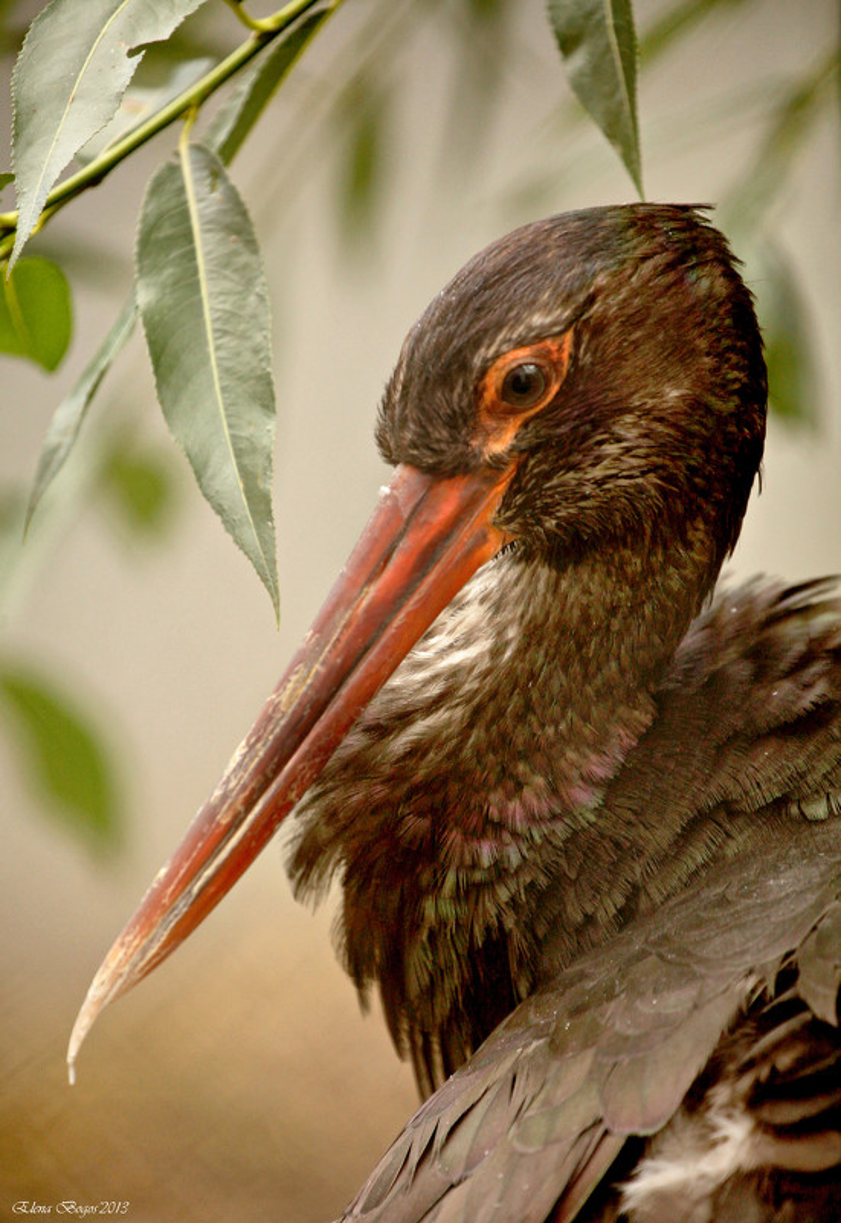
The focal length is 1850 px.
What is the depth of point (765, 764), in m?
0.45
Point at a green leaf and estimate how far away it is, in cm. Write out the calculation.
Pixel: (211, 342)
Opposite edges: (183, 150), (275, 608)
Size in pixels = sqrt((275 - 183)**2 + (608 - 150)**2) = 467 px
Real size ~ 10.5 cm
Depth = focal length * real size / size in pixels = 1850 * 10.5 / 467 = 41.6 cm
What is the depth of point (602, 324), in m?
0.44
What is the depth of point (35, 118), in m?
0.39
